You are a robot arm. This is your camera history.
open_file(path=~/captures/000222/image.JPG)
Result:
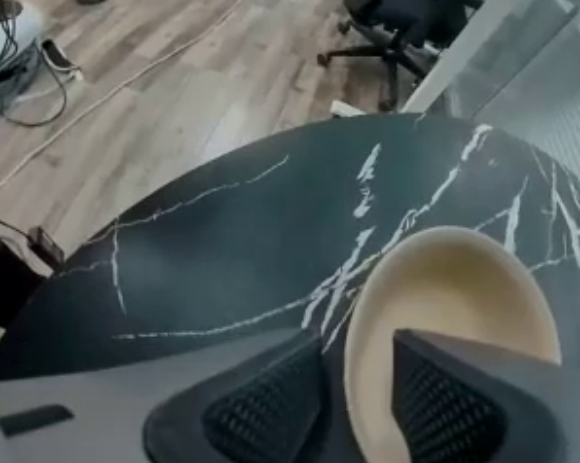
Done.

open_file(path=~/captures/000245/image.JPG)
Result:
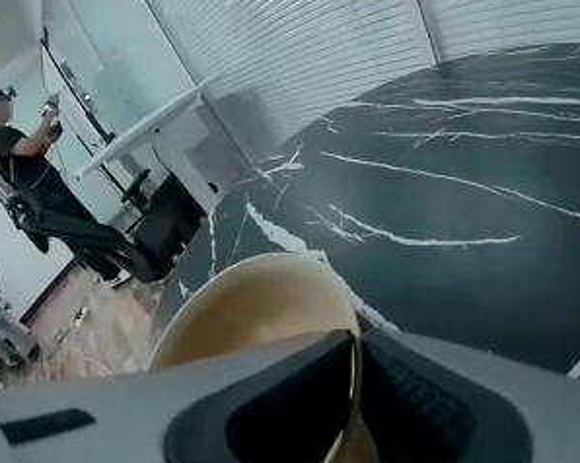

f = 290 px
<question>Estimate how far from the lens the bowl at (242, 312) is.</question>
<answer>It's 16.0 centimeters away.</answer>
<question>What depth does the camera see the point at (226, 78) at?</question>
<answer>Close to 112.0 centimeters.</answer>
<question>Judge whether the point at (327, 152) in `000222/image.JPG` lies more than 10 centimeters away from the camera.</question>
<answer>yep</answer>
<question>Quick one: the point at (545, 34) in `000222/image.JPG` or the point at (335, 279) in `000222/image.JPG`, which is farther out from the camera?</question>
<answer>The point at (545, 34) in `000222/image.JPG` is further away.</answer>
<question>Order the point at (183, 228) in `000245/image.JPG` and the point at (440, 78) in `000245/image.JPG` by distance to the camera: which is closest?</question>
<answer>It looks like the point at (440, 78) in `000245/image.JPG` is nearer.</answer>
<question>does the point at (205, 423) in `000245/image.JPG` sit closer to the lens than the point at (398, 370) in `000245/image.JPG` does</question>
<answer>yep</answer>
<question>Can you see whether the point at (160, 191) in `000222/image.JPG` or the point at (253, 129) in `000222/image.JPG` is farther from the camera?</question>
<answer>The point at (253, 129) in `000222/image.JPG` sits farther back.</answer>
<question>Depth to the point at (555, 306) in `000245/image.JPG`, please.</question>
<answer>Close to 13.0 centimeters.</answer>
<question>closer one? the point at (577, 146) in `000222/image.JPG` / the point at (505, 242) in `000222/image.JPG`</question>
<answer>It looks like the point at (505, 242) in `000222/image.JPG` is nearer.</answer>
